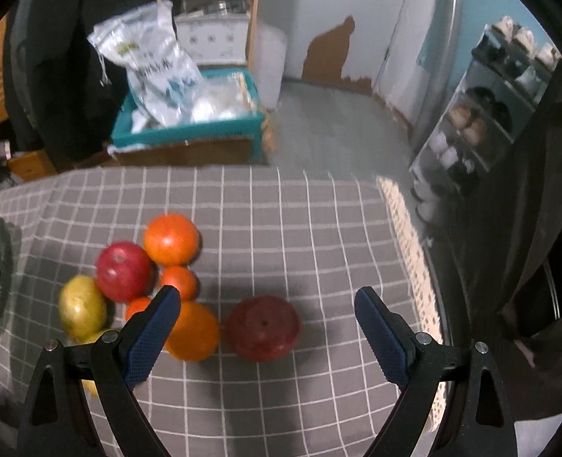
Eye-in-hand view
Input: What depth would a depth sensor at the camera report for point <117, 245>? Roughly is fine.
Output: ~210 millimeters
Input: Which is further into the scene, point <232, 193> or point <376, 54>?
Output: Point <376, 54>
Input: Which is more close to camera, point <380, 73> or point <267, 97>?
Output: Point <267, 97>
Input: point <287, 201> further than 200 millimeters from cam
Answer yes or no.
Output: Yes
